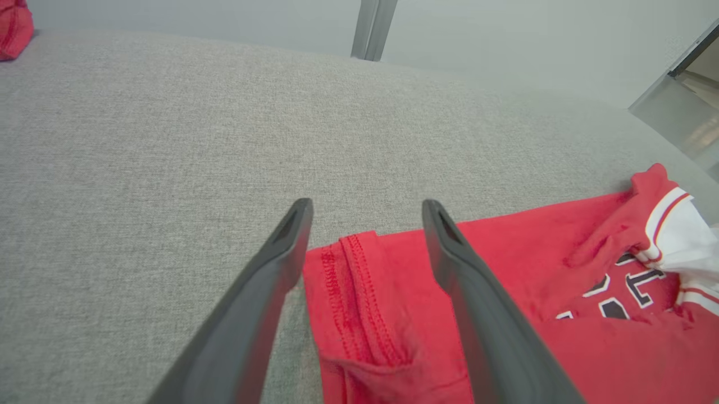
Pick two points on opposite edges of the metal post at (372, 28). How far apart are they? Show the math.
True span ~ 7.5 cm
Edges: (356, 25), (388, 31)
Span in the image = sqrt((388 - 356)**2 + (31 - 25)**2) = 33 px
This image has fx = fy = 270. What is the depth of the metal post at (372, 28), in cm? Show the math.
Depth = focal length * true span / span in the image = 270 * 7.5 / 33 = 61.4 cm
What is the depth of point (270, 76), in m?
0.272
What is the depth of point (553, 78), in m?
0.792
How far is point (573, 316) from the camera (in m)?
0.176
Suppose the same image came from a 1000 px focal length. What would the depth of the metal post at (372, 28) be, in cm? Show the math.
Depth = focal length * true span / span in the image = 1000 * 7.5 / 33 = 227.3 cm
